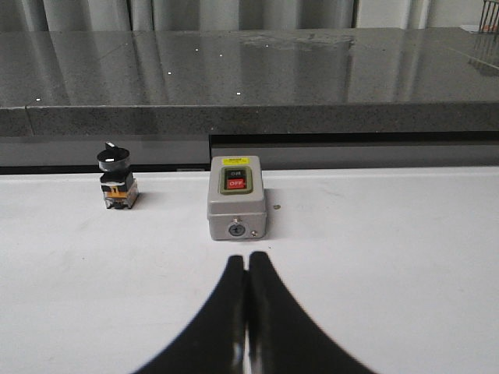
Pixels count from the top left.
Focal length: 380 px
I'm curious how wide the grey switch box is.
55 mm
